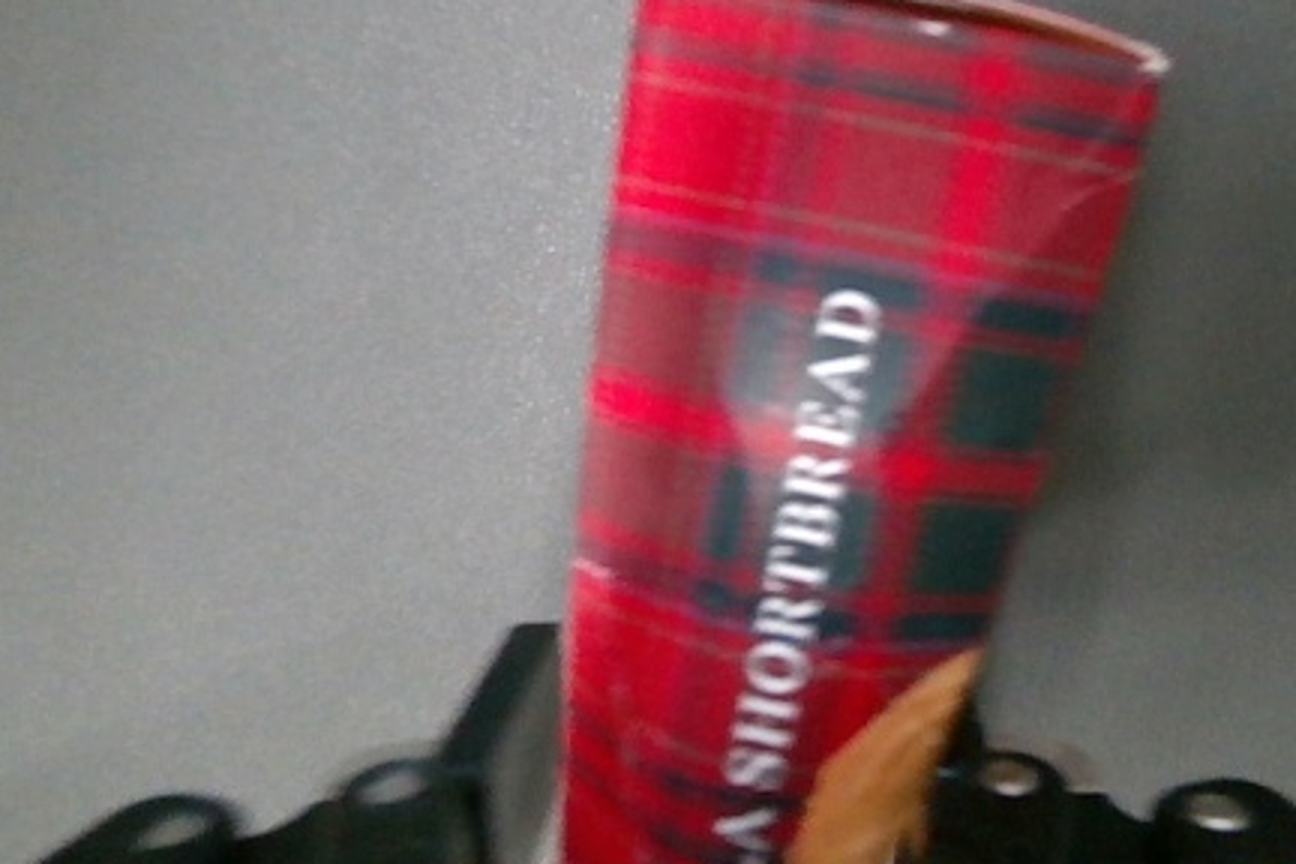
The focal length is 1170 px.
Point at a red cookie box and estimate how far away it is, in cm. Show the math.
Position in the image: (841, 493)
Edges: (581, 472), (1018, 530)
Size in the image = sqrt((1018 - 581)^2 + (530 - 472)^2) = 441 px
Physical size ≈ 4.3 cm
Depth = focal length * physical size / size in the image = 1170 * 4.3 / 441 = 11.4 cm
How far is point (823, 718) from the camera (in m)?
0.11
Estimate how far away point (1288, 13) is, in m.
0.18
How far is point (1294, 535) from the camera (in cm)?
19.7
